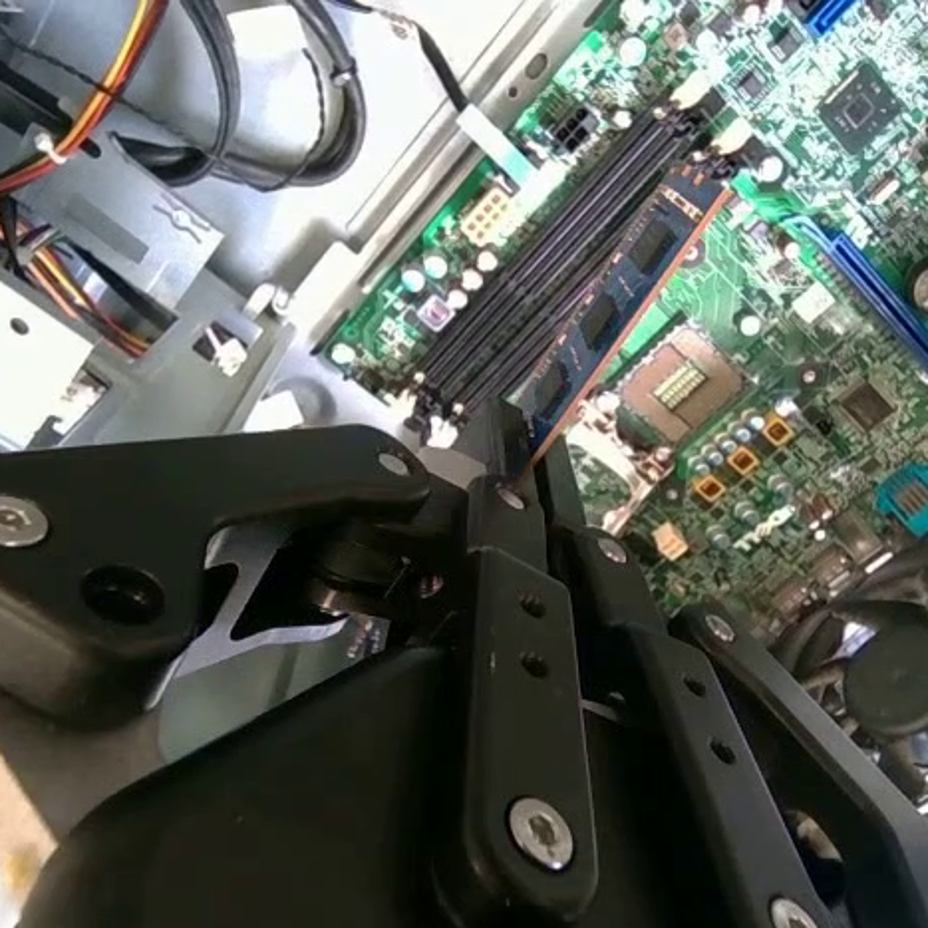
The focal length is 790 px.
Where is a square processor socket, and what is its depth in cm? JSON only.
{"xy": [684, 386], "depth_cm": 32.2}
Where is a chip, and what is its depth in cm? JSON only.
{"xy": [861, 108], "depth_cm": 27.0}
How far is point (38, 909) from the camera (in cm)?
5.1
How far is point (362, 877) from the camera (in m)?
0.061
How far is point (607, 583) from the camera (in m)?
0.114
